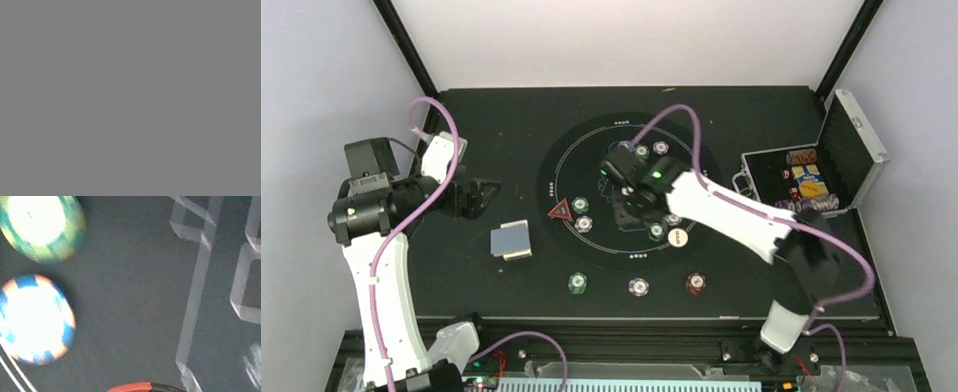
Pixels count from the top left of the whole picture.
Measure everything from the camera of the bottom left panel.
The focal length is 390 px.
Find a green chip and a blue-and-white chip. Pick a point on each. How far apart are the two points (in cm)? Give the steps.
Green chip: at (41, 214), depth ≈ 19.3 cm
Blue-and-white chip: at (32, 318), depth ≈ 20.1 cm
Difference across the image ≈ 5.2 cm
Depth difference = 20.1 - 19.3 = 0.8 cm
Total distance = sqrt(difference across the image^2 + depth difference^2) = sqrt(5.2^2 + 0.8^2) = 5.3 cm
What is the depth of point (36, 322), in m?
0.201
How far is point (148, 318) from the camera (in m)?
0.207
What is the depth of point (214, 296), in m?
0.202
